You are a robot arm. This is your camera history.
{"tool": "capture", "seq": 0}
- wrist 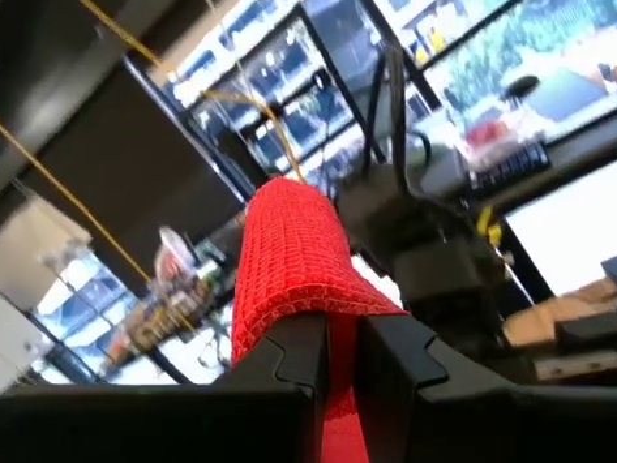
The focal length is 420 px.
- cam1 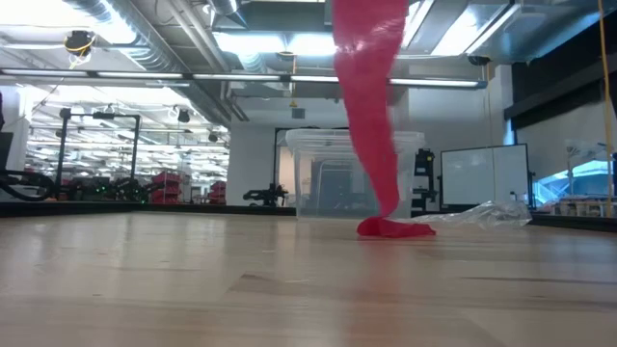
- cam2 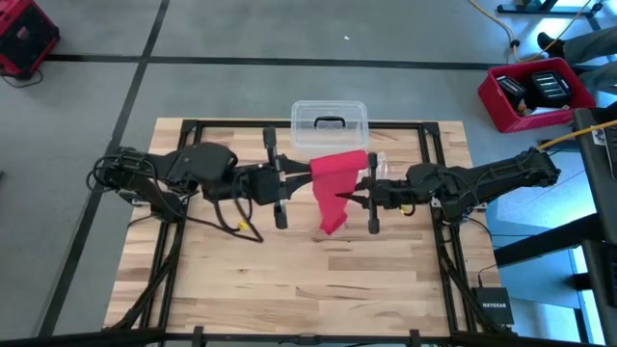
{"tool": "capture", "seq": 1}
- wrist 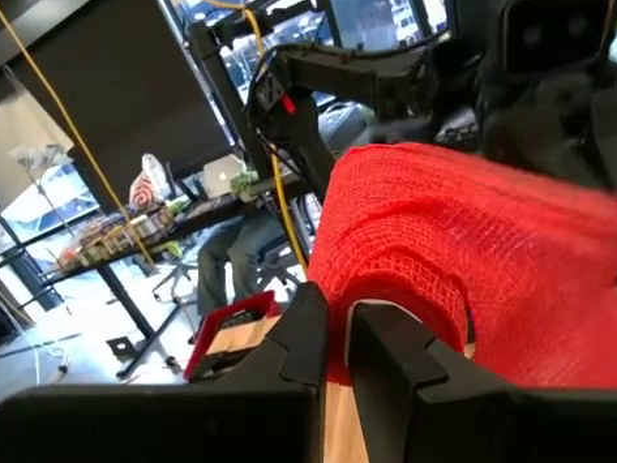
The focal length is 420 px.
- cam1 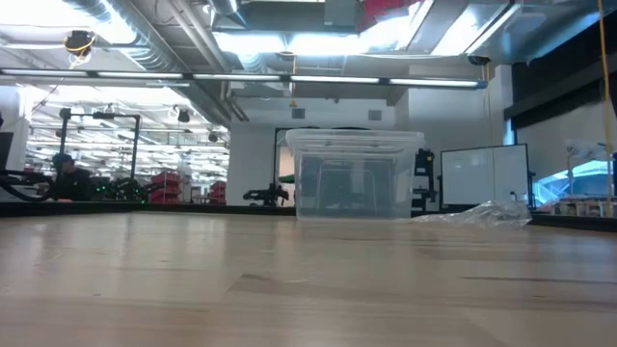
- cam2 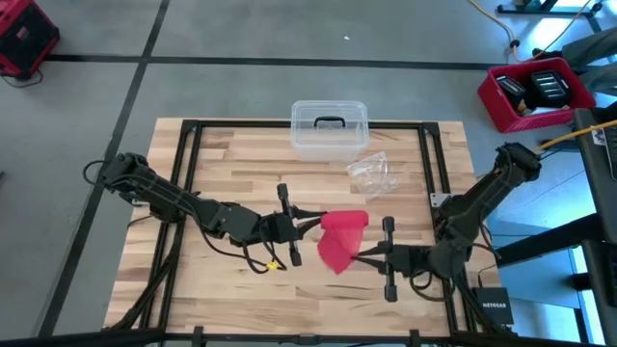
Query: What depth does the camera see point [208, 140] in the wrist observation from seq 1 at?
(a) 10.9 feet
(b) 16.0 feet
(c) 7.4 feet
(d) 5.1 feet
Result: a
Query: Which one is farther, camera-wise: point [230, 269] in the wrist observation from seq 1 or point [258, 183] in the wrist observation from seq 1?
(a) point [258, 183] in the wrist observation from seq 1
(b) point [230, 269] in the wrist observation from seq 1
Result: b
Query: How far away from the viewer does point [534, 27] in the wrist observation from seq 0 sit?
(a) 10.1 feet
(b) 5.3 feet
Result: a
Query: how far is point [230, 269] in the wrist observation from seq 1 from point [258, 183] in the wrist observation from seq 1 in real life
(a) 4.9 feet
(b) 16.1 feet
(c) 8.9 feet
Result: a
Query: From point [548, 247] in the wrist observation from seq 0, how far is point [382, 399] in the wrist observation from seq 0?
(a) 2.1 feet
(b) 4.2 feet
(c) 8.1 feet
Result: c
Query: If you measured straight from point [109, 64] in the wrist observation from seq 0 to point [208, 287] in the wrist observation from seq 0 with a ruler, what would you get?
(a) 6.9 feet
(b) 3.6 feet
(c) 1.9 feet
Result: a
